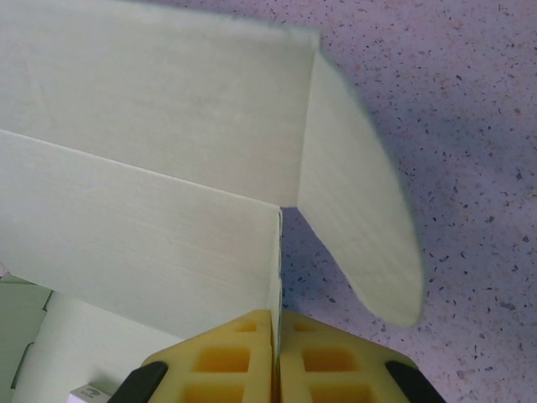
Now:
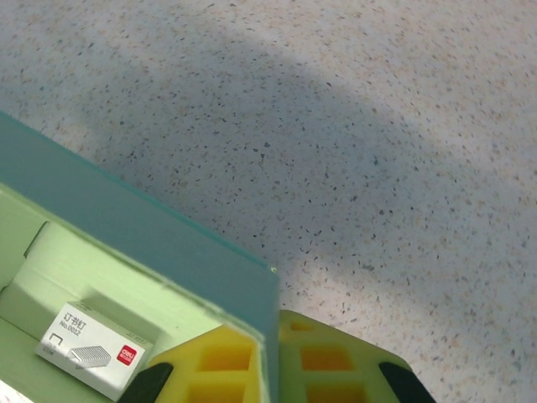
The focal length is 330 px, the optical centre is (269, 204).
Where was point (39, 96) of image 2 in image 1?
hidden
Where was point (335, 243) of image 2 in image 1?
[465, 272]
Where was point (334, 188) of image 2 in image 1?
[465, 205]
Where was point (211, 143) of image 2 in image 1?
hidden
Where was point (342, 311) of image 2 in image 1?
[474, 356]
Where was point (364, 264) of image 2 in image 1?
[503, 302]
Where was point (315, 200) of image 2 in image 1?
[440, 218]
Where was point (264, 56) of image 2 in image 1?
[379, 43]
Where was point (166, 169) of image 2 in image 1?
hidden
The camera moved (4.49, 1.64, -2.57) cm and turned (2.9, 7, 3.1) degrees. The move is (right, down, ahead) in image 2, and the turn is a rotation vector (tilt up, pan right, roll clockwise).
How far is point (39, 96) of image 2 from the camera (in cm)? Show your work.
In image 1: hidden, so can't triangulate
Depth by eye ≈ 25.2 cm
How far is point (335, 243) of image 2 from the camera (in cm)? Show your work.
In image 1: (465, 272)
Lens distortion: small
With the camera's turn undone = (465, 272) rotated by (-2.9, -7, -3.1) degrees = (419, 276)
Disparity in x = 419 - 335 = 84 px
Pixels from centre = 419 - 269 = 150 px
Depth = (focal length * move right - pixels from centre * move ahead) / disparity = (330 * 4.49 - 150 * (-2.57)) / 84 = (1481.7 - (-385.5)) / 84 = 1867.2 / 84 = 22.2 cm
